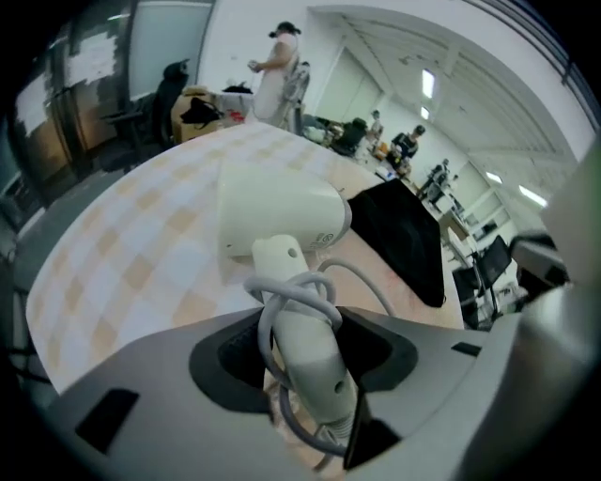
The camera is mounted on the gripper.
So how far away from us is the point at (329, 285) in this picture?
Options: 13.8in | 1.7in | 6.8in | 3.4in
3.4in
How far are the point at (246, 158) and the point at (329, 285) from each other?
Options: 39.8in | 77.7in | 10.4in | 20.3in
10.4in
How much distance separates the camera from the point at (281, 163)?
Options: 15.3in | 10.4in
10.4in
